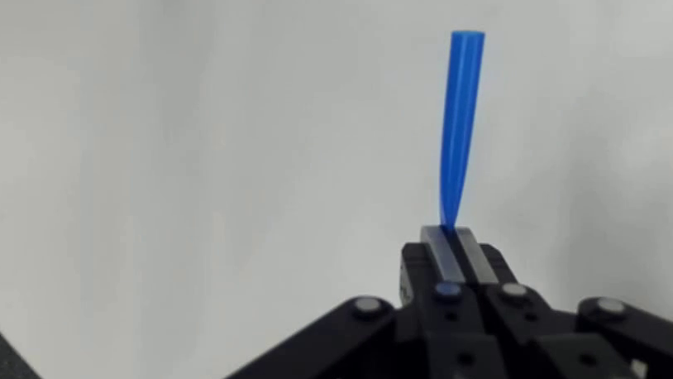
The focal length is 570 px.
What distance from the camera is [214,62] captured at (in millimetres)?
221

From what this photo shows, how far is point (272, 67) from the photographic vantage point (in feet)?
0.734

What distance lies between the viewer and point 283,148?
0.244m

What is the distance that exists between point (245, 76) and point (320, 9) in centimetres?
4.0

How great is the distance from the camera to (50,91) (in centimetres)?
22.2

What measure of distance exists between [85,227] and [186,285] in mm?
55

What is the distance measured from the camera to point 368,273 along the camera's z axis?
0.942 feet

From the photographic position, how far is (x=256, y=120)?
0.772ft

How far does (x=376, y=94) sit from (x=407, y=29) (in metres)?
0.029

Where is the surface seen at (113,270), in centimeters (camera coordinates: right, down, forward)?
(-10.8, 3.9, 27.4)

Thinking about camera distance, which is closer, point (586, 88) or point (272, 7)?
point (272, 7)

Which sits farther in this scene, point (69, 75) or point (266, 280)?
point (266, 280)

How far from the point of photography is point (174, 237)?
0.871 ft

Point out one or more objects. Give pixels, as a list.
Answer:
- blue straw (463, 104)

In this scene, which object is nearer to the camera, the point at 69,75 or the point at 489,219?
the point at 69,75

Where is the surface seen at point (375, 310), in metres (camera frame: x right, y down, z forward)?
(0.008, 0.025, 0.116)

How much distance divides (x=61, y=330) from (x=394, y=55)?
22.0 centimetres

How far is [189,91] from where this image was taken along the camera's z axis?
8.91 inches
